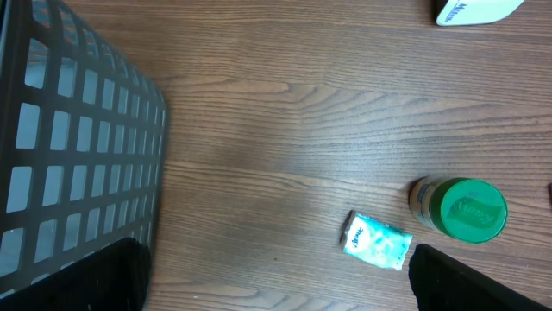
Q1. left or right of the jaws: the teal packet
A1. right

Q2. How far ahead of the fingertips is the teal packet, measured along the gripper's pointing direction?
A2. Still 0.191m.

